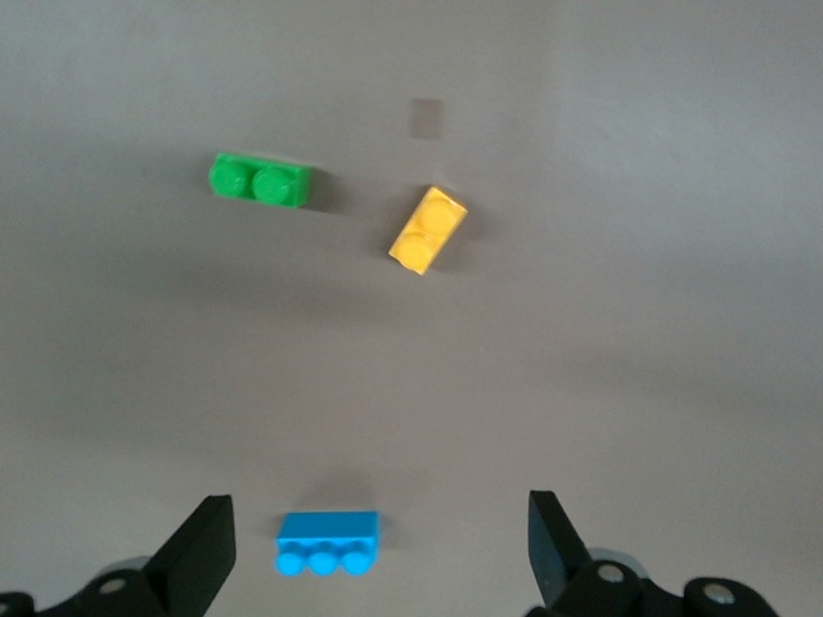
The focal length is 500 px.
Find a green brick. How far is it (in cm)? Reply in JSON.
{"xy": [273, 183], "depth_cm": 35.8}
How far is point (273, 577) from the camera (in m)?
0.54
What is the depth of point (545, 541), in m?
0.13
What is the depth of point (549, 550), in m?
0.12
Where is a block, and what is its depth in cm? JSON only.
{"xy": [439, 215], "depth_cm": 36.9}
